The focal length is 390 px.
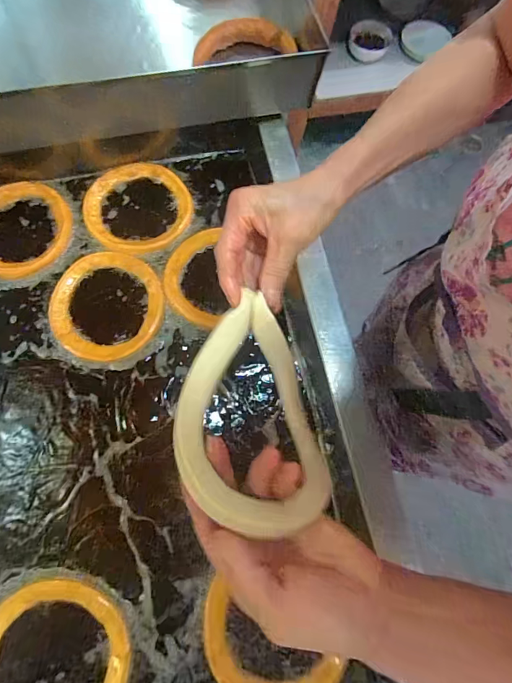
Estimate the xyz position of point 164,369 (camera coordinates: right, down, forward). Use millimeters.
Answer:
(-131, 34, 556)

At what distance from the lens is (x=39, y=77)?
122.7cm

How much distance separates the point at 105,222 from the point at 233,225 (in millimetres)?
403

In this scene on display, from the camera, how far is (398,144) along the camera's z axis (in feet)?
1.06

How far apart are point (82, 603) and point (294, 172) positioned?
2.044 feet

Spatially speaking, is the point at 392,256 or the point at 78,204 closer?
the point at 78,204

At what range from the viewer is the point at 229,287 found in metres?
0.30

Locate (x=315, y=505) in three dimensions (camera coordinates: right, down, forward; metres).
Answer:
(0.038, 0.108, 0.292)

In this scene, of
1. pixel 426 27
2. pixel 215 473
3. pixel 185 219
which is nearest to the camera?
pixel 215 473

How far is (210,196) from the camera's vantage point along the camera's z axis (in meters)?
0.62

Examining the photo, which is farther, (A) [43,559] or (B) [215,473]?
(A) [43,559]

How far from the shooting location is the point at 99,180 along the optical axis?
601mm

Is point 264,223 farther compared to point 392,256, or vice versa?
point 392,256

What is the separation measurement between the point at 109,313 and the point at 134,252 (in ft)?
0.33

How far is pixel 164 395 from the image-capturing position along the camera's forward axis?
552mm

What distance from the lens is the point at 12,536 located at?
493mm

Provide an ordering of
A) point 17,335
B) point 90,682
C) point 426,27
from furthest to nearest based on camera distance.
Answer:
point 426,27 > point 17,335 > point 90,682

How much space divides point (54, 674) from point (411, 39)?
6.056ft

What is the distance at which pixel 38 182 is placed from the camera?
1.963ft

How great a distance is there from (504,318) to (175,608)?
47.1 cm

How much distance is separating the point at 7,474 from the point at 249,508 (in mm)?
404

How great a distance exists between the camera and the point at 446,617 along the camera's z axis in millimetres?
277

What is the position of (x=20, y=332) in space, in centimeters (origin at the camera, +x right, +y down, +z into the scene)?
(-34.4, -1.6, 54.5)
